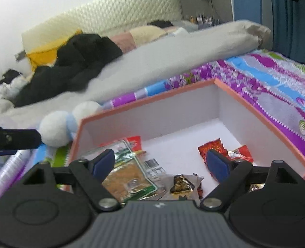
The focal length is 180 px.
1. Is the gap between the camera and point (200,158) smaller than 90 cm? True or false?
true
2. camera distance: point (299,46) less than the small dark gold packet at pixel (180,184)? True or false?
false
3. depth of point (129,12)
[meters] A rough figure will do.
I'd estimate 1.59 m.
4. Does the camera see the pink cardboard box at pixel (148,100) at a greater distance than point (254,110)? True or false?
true
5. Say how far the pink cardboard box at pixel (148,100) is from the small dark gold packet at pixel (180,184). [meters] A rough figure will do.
About 0.21 m.
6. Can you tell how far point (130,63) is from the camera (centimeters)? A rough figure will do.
It's roughly 80 cm from the lens.
